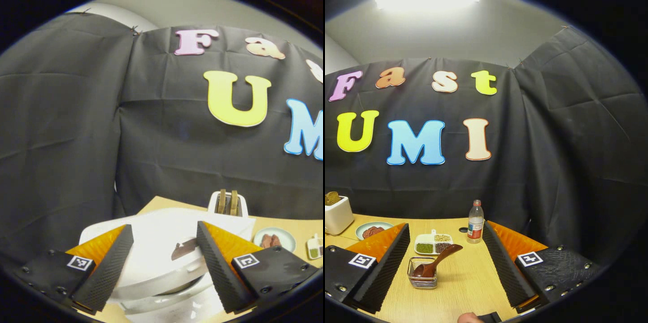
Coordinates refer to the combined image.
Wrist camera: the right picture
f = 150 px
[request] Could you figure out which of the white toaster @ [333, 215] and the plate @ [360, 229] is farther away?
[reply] the plate
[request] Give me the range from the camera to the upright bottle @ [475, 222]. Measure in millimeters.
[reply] approximately 504 millimeters
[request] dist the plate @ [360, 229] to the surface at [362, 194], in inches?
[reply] approximately 12.9 inches
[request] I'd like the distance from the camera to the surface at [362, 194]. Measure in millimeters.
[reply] approximately 625 millimeters
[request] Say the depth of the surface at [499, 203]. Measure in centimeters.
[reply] approximately 89.8 centimeters
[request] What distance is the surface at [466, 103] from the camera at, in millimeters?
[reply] approximately 895 millimeters
